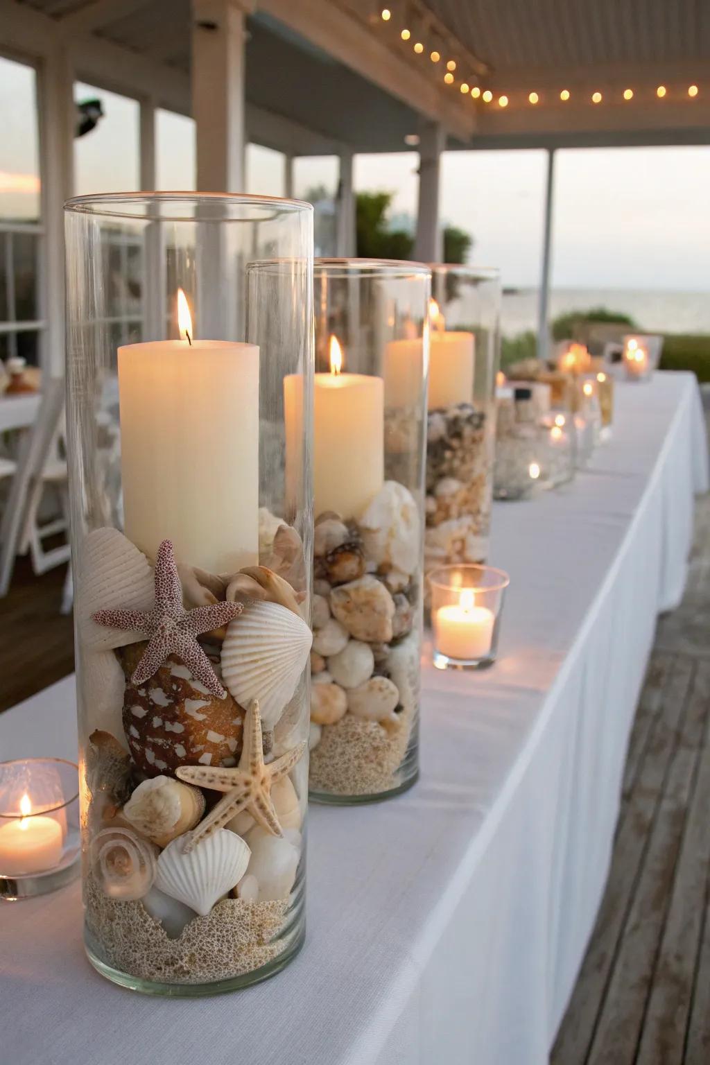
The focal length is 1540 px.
The brown speckled shell at <178, 719> appears at a camera distance of 92.7 centimeters.
In this image, the depth of the small beige starfish at <242, 783> is roughly 94.1 centimeters.
The white scallop shell at <265, 657> appears at a camera distance of 94.6 centimeters.
Measured from the camera, the pink starfish at <172, 625> is 91.7 centimeters away.
